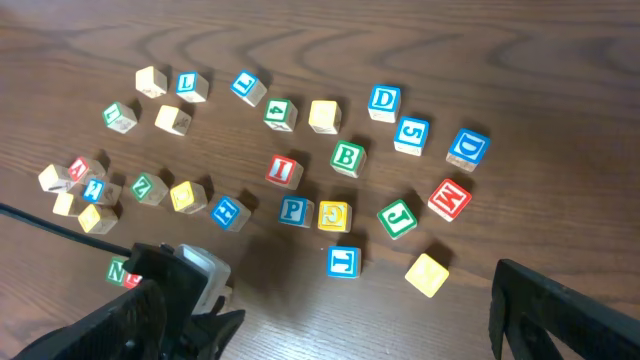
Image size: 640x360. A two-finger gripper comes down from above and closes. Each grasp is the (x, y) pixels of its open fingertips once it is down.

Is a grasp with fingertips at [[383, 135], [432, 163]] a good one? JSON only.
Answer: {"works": true}

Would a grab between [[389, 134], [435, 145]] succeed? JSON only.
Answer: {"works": true}

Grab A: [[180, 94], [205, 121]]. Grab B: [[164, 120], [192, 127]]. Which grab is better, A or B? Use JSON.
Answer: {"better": "B", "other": "slips"}

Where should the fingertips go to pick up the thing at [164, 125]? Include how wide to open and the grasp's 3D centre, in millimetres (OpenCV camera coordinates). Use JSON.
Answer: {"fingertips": [[170, 137], [186, 109]], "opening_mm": 46, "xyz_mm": [-198, -78, 463]}

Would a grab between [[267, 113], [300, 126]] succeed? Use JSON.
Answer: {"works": true}

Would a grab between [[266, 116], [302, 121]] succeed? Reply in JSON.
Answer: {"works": true}

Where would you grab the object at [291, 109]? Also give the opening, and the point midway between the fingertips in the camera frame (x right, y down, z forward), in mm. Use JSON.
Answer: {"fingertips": [[270, 142], [280, 94]], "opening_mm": 66, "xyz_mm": [-53, -77, 419]}

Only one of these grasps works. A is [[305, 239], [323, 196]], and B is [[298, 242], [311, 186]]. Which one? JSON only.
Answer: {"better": "B", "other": "blocked"}

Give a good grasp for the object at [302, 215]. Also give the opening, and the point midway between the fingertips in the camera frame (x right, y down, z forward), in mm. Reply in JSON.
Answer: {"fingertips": [[292, 235], [307, 191]], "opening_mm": 54, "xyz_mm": [-20, 40, 380]}

